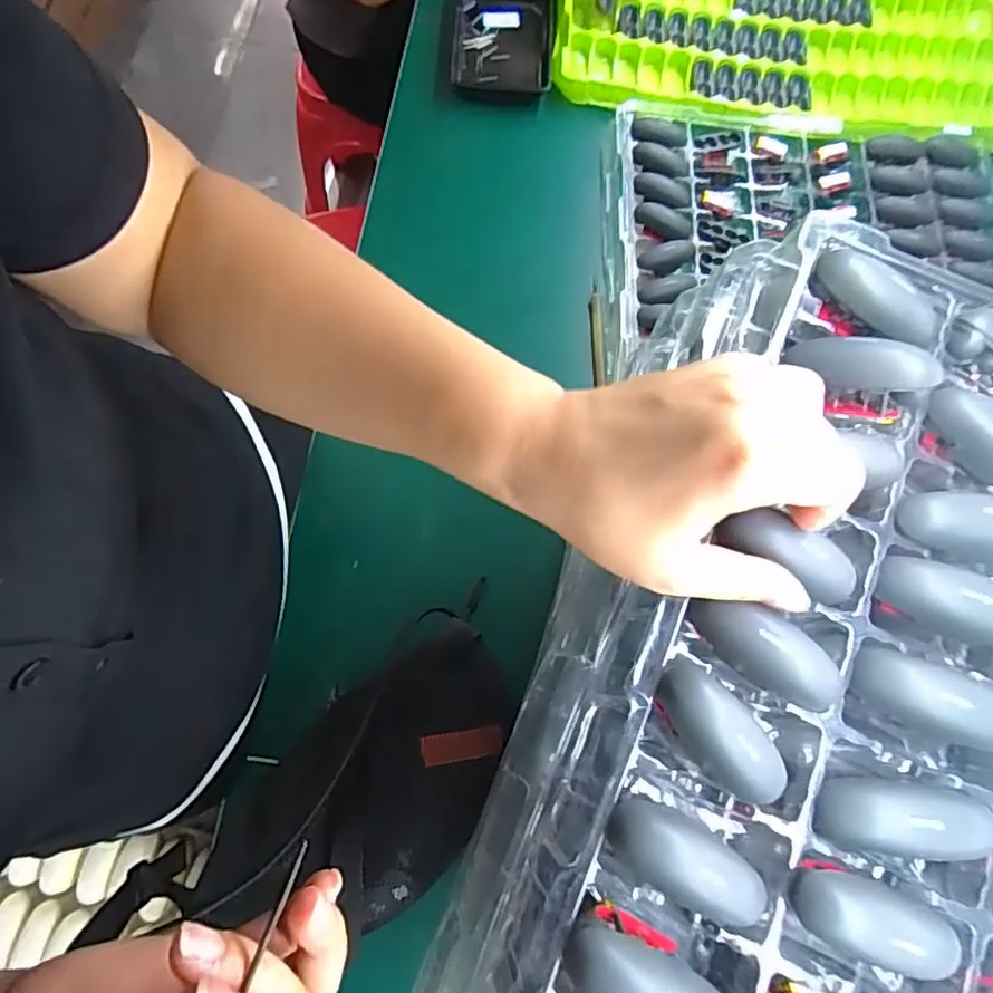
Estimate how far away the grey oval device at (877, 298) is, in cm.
29.9
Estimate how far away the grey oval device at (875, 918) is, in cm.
22.9
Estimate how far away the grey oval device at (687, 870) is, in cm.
23.4
